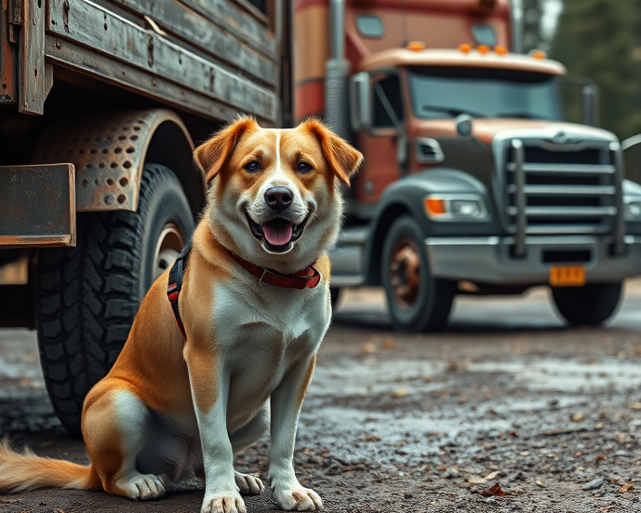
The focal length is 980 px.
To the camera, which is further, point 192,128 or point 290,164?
point 192,128

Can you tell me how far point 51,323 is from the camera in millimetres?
4057

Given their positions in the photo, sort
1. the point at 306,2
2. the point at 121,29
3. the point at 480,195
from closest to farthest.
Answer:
the point at 121,29 → the point at 480,195 → the point at 306,2

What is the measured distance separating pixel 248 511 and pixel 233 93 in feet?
8.77

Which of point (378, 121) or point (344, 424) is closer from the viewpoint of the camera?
point (344, 424)

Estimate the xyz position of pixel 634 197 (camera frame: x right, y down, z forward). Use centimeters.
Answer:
(321, -60, 998)

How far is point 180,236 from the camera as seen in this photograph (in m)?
4.74

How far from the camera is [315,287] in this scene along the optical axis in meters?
3.29

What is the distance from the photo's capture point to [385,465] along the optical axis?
13.2ft

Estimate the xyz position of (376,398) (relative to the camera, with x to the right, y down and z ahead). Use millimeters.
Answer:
(333, 849, 5873)

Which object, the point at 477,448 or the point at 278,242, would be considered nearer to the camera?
the point at 278,242

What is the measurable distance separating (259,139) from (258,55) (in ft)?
8.83

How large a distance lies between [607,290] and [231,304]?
7.64 metres

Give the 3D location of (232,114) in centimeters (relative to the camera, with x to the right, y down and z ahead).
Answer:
(-47, -76, 526)

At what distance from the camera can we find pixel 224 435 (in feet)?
10.3

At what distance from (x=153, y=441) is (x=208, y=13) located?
2.37m

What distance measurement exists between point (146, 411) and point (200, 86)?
1953 millimetres

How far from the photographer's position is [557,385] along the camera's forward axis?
6.25 meters

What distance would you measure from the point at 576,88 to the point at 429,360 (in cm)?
3508

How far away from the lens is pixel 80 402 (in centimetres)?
418

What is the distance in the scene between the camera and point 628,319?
435 inches

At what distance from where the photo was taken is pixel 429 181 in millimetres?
9561

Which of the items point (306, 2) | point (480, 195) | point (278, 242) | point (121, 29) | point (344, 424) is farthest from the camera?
point (306, 2)
